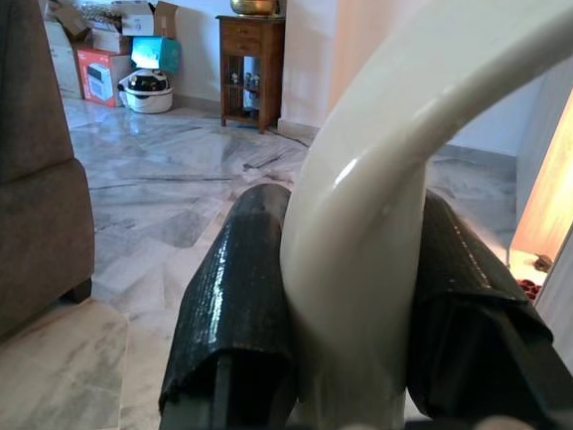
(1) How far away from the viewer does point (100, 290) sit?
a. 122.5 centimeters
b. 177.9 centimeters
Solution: a. 122.5 centimeters
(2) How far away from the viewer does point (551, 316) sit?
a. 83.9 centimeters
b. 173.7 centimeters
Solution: a. 83.9 centimeters
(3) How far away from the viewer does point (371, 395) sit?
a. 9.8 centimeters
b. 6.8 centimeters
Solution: b. 6.8 centimeters
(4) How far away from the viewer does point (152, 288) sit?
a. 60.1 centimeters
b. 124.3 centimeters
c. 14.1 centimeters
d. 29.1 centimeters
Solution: b. 124.3 centimeters
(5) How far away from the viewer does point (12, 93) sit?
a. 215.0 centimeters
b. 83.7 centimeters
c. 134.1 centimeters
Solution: b. 83.7 centimeters
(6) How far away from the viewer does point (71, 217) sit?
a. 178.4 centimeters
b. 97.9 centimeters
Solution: b. 97.9 centimeters
